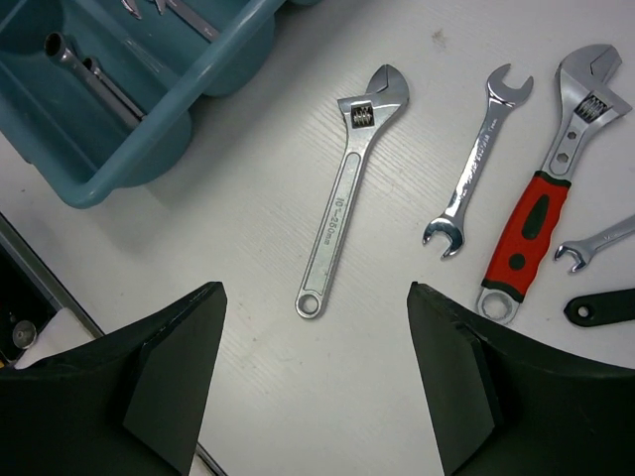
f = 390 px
[INFO] nearest fingertip candidate the silver adjustable wrench located at <347, 197> vs the small silver wrench located at <595, 243>: silver adjustable wrench
[INFO] the red-and-black-handled adjustable wrench located at <547, 197> z-depth (millimeters): 313
[INFO] finger-to-silver open-ended wrench located at <476, 164> gap (millimeters): 253
